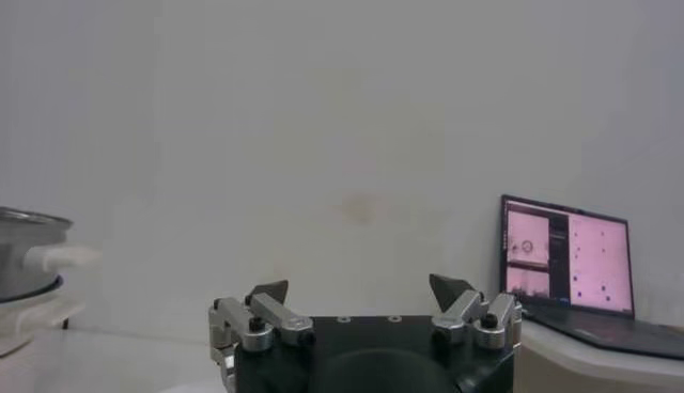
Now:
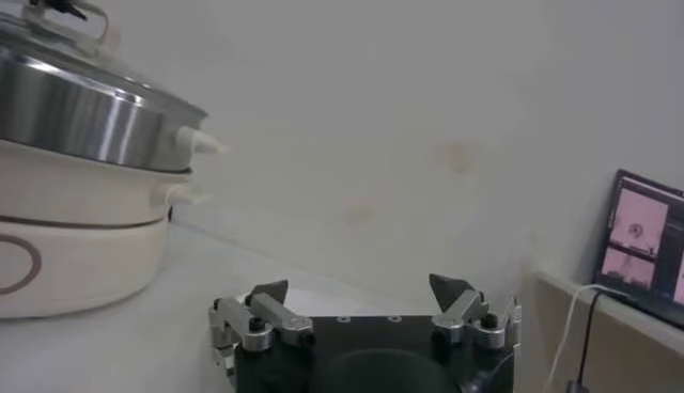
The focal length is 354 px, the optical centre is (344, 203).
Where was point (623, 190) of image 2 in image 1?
[510, 213]
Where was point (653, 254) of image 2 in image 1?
[545, 265]
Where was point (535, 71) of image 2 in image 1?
[412, 121]
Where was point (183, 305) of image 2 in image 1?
out of view
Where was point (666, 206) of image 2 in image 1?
[547, 220]
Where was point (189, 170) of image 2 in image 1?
[58, 283]
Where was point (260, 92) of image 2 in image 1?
[154, 178]
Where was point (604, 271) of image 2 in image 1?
[508, 290]
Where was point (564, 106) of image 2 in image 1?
[443, 147]
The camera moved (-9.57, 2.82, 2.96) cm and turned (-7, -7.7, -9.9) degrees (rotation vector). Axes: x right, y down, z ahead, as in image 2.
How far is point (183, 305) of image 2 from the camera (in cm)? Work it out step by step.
Same point in image 1: out of view, so can't triangulate
Depth by eye: about 41.6 cm
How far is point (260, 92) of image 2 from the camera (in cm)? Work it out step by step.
Same point in image 1: (154, 178)
Lens distortion: small
Without the rotation = (154, 178) rotated by (7, 7.7, 9.9) degrees = (218, 110)
Parallax in x = 218 - 260 = -42 px
Pixels from centre = 218 - 344 = -126 px
Depth = (focal length * move right - pixels from centre * move ahead) / parallax = (354 * (-9.57) - (-126) * 2.96) / (-42) = (-3387.78 - (-372.96)) / (-42) = -3014.82 / (-42) = 71.8 cm
